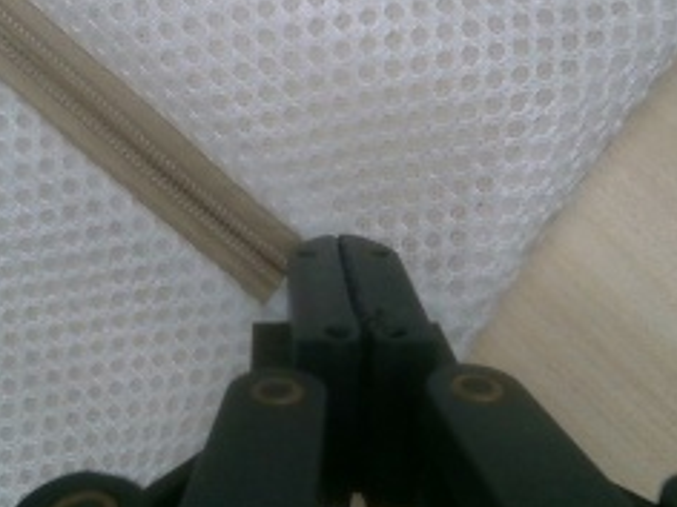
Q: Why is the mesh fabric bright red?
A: The mesh fabric is white, not red.
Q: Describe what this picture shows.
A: A closed black gripper is over white mesh fabric with a tan zipper, lying on a light wood-grain surface.
Q: Give me the depth of the beige zipper at column 47, row 81.
A: 10.7 cm.
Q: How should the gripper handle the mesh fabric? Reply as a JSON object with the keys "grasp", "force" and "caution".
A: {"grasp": "open the jaws and pinch a fold of the fabric", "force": "gentle", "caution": "avoid snagging the mesh holes or pulling on the zipper teeth"}
